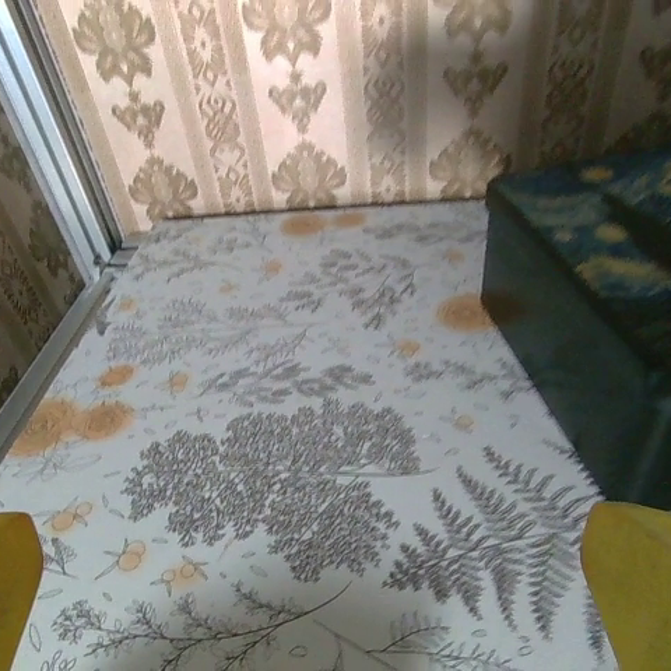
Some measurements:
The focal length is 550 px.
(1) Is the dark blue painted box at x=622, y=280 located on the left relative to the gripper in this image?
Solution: no
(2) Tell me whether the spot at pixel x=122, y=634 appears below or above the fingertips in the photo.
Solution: The spot at pixel x=122, y=634 appears below the fingertips in the photo.
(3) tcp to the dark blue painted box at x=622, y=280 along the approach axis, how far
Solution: 15.0 cm or so.
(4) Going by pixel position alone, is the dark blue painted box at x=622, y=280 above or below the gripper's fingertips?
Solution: In the picture, the dark blue painted box at x=622, y=280 is above the gripper's fingertips.
